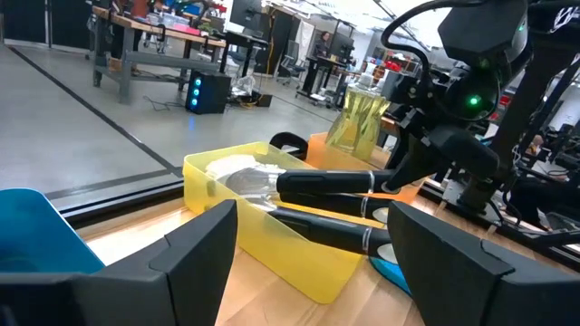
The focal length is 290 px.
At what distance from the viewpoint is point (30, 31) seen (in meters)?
3.473

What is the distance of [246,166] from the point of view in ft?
1.299

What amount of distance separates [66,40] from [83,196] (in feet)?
10.513

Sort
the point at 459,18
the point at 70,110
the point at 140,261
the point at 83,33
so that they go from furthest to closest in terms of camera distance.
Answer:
the point at 83,33, the point at 70,110, the point at 459,18, the point at 140,261

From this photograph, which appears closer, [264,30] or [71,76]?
[71,76]

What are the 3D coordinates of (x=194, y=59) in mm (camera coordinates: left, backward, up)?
(1173, -3512, 1278)

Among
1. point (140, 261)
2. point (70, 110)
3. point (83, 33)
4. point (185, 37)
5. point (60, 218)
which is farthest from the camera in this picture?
point (83, 33)

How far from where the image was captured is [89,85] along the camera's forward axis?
3227mm

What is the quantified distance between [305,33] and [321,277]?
15.906 feet

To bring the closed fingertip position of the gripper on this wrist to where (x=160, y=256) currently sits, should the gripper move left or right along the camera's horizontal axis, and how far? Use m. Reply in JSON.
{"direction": "left", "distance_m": 0.039}

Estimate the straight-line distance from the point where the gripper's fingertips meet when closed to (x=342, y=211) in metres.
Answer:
0.258

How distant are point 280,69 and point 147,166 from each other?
3287 mm

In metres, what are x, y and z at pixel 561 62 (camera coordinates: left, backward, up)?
(-0.443, -0.479, 0.169)

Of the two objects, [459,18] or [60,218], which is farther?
[459,18]

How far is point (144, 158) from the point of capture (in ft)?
7.060

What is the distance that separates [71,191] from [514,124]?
1961 mm

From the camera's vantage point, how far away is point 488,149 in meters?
0.274

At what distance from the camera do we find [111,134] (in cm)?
234.6

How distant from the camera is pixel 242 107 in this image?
422.5 centimetres

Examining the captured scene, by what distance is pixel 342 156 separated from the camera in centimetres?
61.7

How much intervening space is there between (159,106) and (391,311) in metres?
3.529

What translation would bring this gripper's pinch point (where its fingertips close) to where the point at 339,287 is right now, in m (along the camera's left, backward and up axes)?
(-0.039, -0.194, -0.107)

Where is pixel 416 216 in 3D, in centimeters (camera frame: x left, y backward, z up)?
(-3.9, -9.1, -1.6)

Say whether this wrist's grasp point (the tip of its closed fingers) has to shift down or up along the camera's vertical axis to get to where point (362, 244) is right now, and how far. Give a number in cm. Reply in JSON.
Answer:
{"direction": "down", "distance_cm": 6.0}

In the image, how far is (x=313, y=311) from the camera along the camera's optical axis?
0.979 feet

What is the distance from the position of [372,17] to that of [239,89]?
91.08 inches

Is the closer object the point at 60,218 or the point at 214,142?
the point at 60,218
